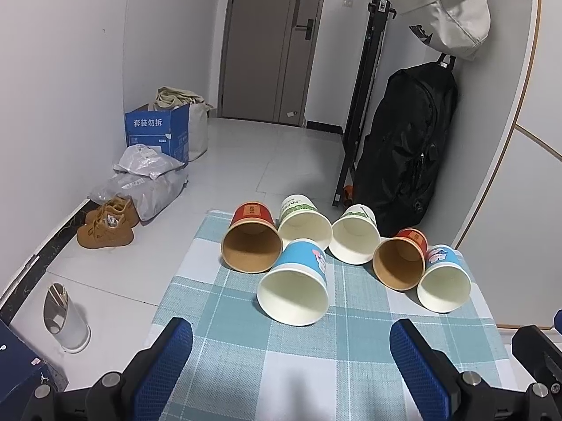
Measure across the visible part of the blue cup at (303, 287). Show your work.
Real size ~ 6.8 cm
Edge pixels: (273, 265), (328, 306)
Apparent size = sqrt((328 - 273)**2 + (306 - 265)**2) = 69 px
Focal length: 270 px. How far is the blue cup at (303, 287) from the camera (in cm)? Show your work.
Distance = focal length * real size / apparent size = 270 * 6.8 / 69 = 26.6 cm
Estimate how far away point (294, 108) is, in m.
2.392
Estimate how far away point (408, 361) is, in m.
0.090
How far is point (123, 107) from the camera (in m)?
1.071
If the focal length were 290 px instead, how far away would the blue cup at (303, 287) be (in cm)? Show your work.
Distance = focal length * real size / apparent size = 290 * 6.8 / 69 = 28.6 cm
